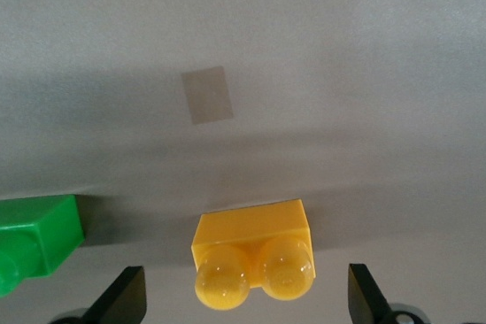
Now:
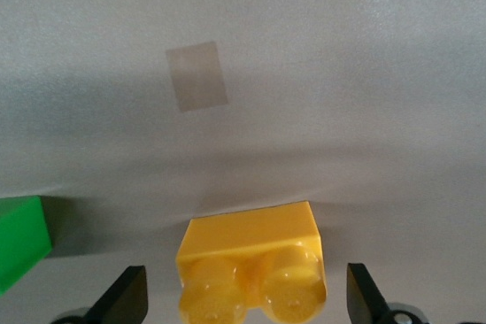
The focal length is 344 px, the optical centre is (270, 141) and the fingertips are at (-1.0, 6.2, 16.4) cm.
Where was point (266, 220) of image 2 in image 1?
[265, 215]
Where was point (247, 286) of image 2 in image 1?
[250, 268]
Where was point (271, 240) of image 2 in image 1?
[269, 231]
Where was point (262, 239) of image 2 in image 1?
[262, 231]
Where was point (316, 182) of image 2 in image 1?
[308, 182]
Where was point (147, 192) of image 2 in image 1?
[165, 191]
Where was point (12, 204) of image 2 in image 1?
[52, 201]
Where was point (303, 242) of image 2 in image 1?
[295, 233]
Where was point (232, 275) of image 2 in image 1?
[237, 259]
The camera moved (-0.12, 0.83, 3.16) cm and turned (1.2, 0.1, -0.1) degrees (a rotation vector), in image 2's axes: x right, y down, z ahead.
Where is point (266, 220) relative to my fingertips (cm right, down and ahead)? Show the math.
Same point in image 1: (265, 215)
Lens distortion: small
Without the rotation = (265, 215) rotated by (-1.2, -0.1, 0.1) degrees = (264, 223)
Shift in y = 223 - 220 = 3 px, too small to triangulate
Depth: about 17.1 cm
Right of the camera = (x - centre x) * depth / focal length = (266 - 270) * 17.1 / 344 = -0.2 cm
Down from the camera = (y - centre y) * depth / focal length = (220 - 141) * 17.1 / 344 = 3.9 cm
From the fingertips = (right, down, depth) - fingertips = (-0.2, 3.9, 17.1) - (-1.0, 6.2, 16.4) = (0.8, -2.3, 0.7) cm
Would the fingertips close on that exact spot? no
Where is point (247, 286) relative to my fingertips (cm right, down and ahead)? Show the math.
Same point in image 1: (250, 268)
Lens distortion: small
Without the rotation = (250, 268) rotated by (-1.2, -0.1, 0.1) degrees = (249, 276)
Shift in y = 276 - 286 = -10 px
Pixels from centre = 276 - 141 = 135 px
Depth = (focal length * move down - pixels from centre * move ahead) / shift = (344 * 0.83 - 135 * 3.16) / (-10) = (285.52 - 426.6) / (-10) = -141.08 / (-10) = 14.1 cm
Right of the camera = (x - centre x) * depth / focal length = (247 - 270) * 14.1 / 344 = -0.9 cm
Down from the camera = (y - centre y) * depth / focal length = (286 - 141) * 14.1 / 344 = 5.9 cm
From the fingertips = (right, down, depth) - fingertips = (-0.9, 5.9, 14.1) - (-1.0, 6.2, 16.4) = (0.1, -0.3, -2.3) cm
Would the fingertips close on that exact spot? yes
